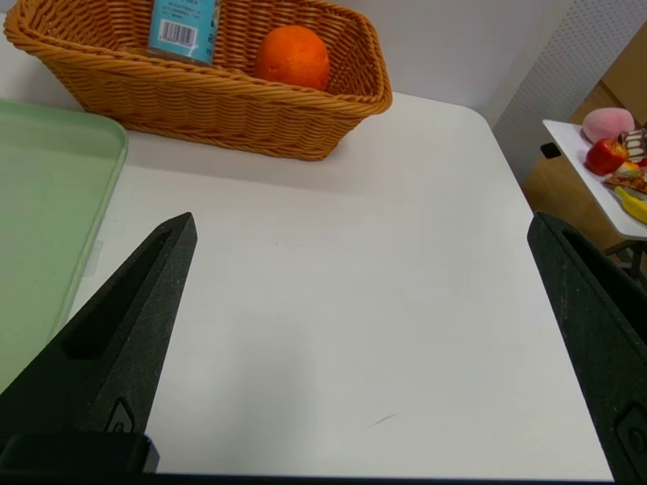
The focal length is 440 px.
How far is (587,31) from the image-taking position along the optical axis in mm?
1207

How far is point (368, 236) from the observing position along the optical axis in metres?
0.39

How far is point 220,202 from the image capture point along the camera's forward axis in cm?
36.9

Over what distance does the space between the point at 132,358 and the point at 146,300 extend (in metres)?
0.01

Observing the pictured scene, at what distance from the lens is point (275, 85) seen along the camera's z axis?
1.116ft

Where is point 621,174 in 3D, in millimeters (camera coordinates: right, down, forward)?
(697, -158, 1020)

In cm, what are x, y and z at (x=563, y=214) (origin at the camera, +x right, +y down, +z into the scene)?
(103.4, -12.1, 188.7)

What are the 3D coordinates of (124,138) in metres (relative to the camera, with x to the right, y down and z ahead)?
(-0.170, -0.089, 0.375)

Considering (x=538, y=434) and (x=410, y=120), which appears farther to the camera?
(x=410, y=120)

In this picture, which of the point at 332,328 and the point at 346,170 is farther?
the point at 346,170

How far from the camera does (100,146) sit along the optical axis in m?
0.37

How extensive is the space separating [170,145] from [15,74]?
0.545 feet

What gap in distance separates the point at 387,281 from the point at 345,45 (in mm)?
278

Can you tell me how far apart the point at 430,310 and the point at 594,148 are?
94.0 cm

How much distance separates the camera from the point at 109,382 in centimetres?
7.5

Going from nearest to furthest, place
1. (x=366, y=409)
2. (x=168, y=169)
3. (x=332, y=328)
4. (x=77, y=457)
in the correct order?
(x=77, y=457)
(x=366, y=409)
(x=332, y=328)
(x=168, y=169)

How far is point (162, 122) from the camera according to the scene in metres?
0.39

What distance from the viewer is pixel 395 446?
26.7 cm

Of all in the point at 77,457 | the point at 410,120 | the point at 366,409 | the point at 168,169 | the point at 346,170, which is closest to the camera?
the point at 77,457

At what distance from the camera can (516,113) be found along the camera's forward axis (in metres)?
1.40

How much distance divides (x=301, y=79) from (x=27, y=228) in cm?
25.1

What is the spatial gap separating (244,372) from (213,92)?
211mm

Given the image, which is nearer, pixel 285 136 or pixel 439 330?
pixel 439 330
